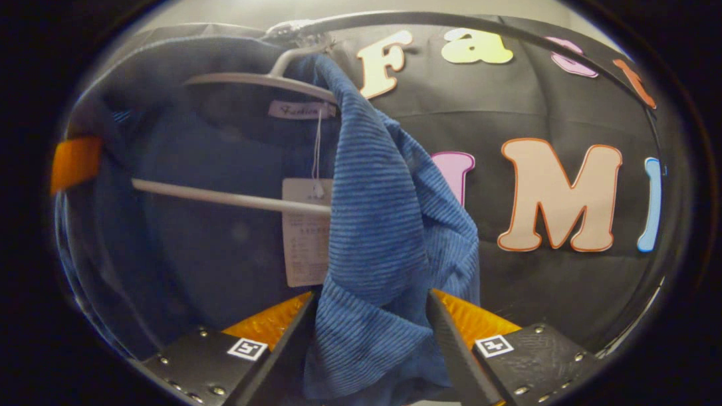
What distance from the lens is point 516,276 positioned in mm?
374

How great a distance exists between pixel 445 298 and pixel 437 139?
491 millimetres

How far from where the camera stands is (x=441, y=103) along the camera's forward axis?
49.8cm

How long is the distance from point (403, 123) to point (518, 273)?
0.55 meters

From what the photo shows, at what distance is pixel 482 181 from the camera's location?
1.424 feet

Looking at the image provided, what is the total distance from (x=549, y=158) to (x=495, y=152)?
0.445 ft

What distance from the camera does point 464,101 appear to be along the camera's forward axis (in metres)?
0.46

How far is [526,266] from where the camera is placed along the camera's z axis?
362mm

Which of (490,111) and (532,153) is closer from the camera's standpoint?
(532,153)

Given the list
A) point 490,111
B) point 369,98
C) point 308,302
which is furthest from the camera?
point 369,98

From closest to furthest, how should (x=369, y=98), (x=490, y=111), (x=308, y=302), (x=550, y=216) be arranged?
(x=308, y=302), (x=550, y=216), (x=490, y=111), (x=369, y=98)

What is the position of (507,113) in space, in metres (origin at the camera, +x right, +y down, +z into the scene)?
(0.352, -0.250, 0.384)

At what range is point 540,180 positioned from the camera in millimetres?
331

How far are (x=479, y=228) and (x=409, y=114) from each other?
0.41 m

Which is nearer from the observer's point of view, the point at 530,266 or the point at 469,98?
the point at 530,266

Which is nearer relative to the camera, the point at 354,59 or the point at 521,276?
the point at 521,276

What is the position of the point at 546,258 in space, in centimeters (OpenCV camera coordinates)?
(42.0, 14.1, 33.2)

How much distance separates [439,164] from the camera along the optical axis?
496 mm

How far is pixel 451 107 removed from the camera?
48.0 cm

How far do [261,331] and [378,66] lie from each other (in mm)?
866

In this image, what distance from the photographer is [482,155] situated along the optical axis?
16.97 inches

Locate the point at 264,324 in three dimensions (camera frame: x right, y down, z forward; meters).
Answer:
(-0.052, 0.072, 0.086)

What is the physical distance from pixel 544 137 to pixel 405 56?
55.1 cm
